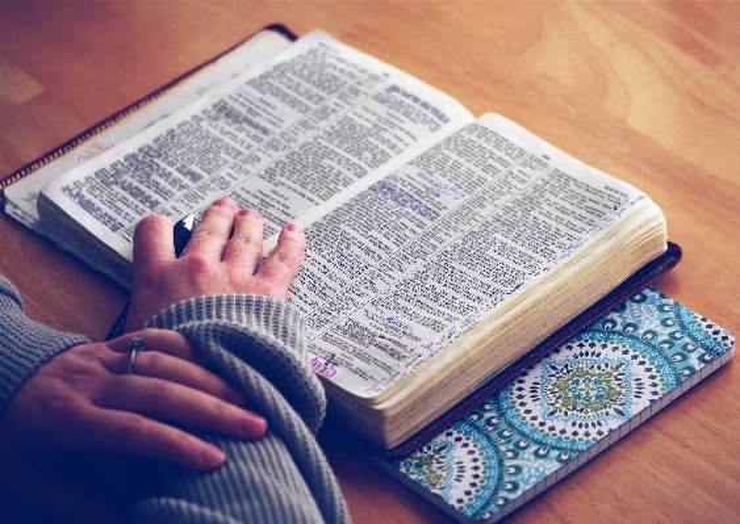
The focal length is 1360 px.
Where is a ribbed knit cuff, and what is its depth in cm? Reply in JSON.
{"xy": [253, 344], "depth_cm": 62.9}
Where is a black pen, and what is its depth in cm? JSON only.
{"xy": [179, 251], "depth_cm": 71.5}
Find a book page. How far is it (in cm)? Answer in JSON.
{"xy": [266, 142], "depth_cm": 79.3}
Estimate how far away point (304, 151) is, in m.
0.783
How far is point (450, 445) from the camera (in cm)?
65.7
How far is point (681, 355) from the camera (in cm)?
68.0
